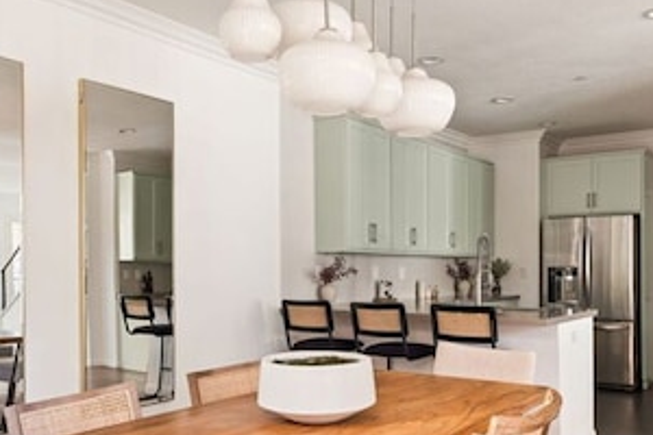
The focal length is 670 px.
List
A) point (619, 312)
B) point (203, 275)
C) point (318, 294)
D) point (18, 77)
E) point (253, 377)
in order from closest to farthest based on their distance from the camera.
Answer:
point (253, 377) → point (18, 77) → point (203, 275) → point (318, 294) → point (619, 312)

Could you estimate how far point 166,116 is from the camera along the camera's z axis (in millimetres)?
3922

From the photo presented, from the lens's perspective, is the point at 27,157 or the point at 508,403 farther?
the point at 27,157

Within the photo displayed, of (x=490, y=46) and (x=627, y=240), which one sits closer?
(x=490, y=46)

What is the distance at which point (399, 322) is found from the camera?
156 inches

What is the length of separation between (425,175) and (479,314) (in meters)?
2.33

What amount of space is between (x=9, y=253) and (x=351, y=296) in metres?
2.85

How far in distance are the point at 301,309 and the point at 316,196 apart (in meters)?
1.08

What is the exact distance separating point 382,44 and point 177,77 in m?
1.29

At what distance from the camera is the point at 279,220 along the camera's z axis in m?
4.73

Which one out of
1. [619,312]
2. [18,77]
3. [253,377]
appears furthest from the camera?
[619,312]

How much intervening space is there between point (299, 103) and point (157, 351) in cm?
236

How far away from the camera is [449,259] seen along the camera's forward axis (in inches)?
265

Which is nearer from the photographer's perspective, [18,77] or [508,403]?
[508,403]

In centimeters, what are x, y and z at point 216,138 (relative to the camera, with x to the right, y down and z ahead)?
(-68, -49, 425)

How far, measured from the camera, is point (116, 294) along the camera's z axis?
3.58 m

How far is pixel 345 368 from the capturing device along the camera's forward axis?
6.35 ft

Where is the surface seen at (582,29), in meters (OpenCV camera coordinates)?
(1.52, -1.10, 3.99)

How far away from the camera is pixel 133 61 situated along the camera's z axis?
12.4 feet

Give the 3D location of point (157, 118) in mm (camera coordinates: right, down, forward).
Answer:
(-954, -552, 3867)

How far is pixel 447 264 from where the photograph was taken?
6683mm

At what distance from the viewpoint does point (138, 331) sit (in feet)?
12.1

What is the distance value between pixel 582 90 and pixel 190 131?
316 centimetres
